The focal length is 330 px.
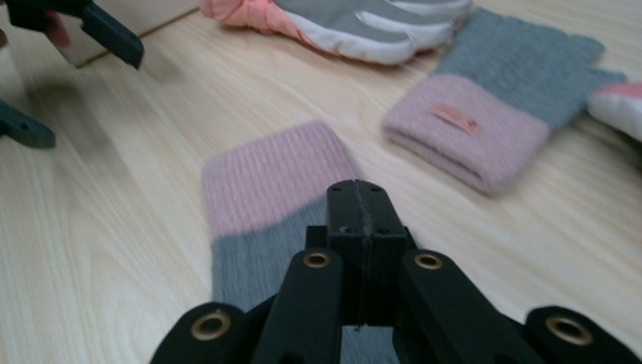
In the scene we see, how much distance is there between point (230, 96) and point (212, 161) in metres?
0.07

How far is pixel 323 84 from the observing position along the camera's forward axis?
0.24 m

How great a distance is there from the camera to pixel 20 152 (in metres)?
0.24

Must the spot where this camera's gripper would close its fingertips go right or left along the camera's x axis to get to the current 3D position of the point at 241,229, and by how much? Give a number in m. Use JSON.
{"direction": "left", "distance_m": 0.049}

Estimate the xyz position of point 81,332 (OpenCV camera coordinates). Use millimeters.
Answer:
(-115, 72, 157)

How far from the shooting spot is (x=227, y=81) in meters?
0.26

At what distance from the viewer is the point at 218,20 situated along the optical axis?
11.15 inches

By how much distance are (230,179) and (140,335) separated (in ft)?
0.29

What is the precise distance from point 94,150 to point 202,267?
13.0 centimetres

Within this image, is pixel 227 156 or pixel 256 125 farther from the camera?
pixel 256 125

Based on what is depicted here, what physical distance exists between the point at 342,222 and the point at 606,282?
5.53 inches

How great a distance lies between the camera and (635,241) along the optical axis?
0.15 metres

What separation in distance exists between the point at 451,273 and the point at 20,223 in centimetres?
24.8

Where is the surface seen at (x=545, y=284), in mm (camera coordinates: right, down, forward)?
(102, 46, 147)

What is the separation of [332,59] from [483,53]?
10.8cm

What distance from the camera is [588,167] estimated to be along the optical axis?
0.18 m

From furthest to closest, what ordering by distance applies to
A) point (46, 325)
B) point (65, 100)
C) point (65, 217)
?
1. point (65, 100)
2. point (65, 217)
3. point (46, 325)

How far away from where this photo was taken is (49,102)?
269 millimetres

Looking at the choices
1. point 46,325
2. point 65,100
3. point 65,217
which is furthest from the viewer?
point 65,100

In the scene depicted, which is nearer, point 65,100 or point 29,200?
point 29,200

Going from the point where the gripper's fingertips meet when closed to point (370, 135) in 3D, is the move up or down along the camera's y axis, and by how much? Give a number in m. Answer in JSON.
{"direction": "up", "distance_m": 0.036}

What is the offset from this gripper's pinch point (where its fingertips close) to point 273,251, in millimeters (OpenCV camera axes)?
(-32, 27, 50)

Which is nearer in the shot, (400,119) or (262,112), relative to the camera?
(400,119)

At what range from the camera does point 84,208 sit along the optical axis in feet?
0.66

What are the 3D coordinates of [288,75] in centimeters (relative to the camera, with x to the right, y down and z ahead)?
(-2.4, -8.1, 25.1)

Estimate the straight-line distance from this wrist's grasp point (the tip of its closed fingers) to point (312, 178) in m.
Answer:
0.07

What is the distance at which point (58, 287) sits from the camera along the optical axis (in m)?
0.17
